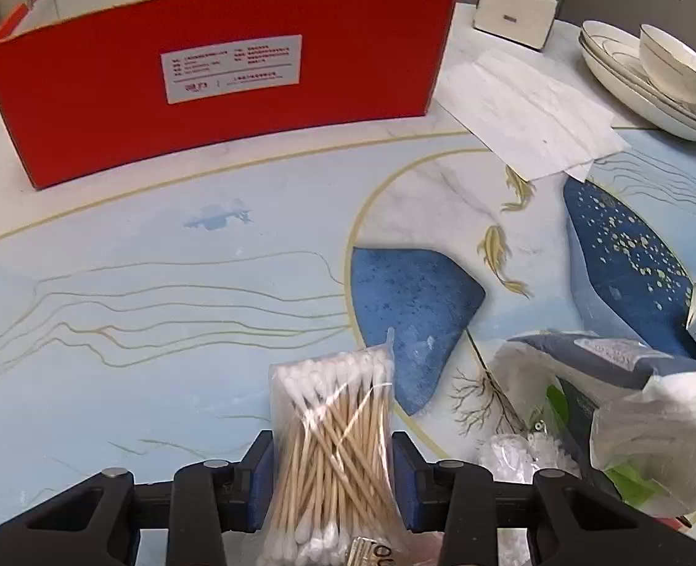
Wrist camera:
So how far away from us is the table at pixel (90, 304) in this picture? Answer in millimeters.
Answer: 205 millimeters
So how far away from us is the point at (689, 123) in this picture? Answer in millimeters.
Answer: 347 millimeters
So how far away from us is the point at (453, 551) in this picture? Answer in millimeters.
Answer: 65 millimeters
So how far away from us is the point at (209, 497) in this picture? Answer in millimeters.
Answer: 84 millimeters
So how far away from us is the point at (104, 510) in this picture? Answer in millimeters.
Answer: 73 millimeters
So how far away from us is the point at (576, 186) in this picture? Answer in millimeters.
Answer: 302 millimeters
